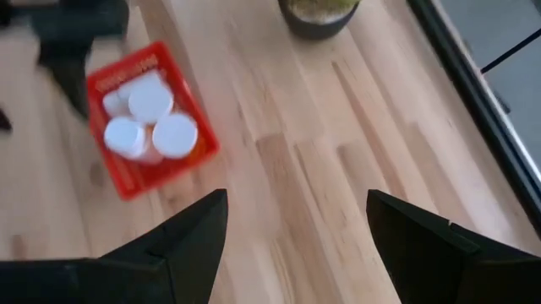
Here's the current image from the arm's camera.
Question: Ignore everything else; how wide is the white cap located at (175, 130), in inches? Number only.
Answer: 1.8

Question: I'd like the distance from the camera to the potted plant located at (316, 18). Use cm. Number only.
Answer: 31.9

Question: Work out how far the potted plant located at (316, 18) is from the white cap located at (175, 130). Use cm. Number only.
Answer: 20.6

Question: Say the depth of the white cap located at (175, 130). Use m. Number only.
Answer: 0.279

